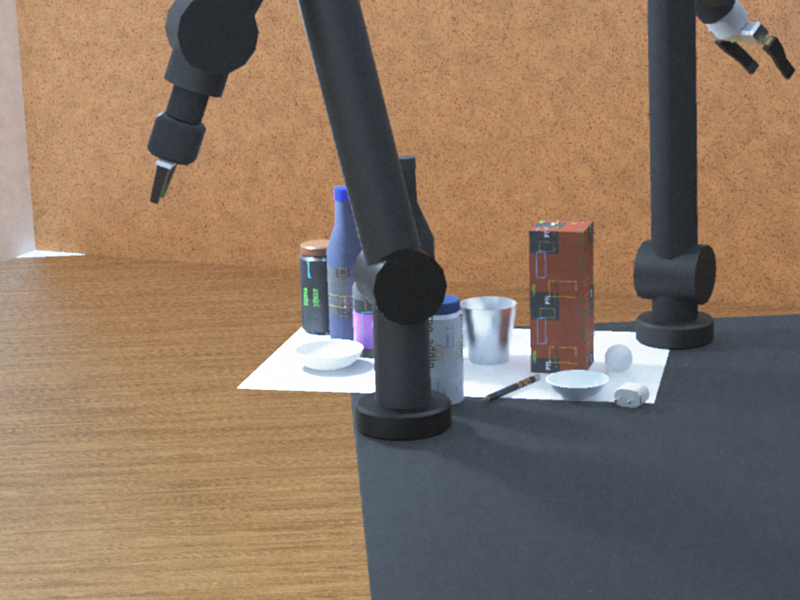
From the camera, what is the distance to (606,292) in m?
6.209

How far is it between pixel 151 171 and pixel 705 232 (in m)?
2.163

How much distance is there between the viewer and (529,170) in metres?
6.224

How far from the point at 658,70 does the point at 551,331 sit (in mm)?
398

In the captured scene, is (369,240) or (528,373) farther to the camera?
(528,373)

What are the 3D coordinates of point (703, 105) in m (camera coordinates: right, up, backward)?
(0.997, 0.639, -5.916)

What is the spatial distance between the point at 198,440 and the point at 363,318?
7.341 ft

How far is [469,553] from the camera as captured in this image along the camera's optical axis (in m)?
1.873

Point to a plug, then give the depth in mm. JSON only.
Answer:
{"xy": [631, 395], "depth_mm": 2338}

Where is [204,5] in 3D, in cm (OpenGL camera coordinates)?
(-22.1, 33.3, -204.0)

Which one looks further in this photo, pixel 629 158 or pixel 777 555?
pixel 629 158

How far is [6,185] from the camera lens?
22.909 feet

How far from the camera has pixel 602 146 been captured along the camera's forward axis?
6094 mm

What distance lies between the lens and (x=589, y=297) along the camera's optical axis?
8.220 feet

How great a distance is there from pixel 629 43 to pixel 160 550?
2.744 meters

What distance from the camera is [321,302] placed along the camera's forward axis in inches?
107.42

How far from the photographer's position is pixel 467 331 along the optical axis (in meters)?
2.556

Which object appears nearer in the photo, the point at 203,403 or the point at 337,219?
the point at 337,219
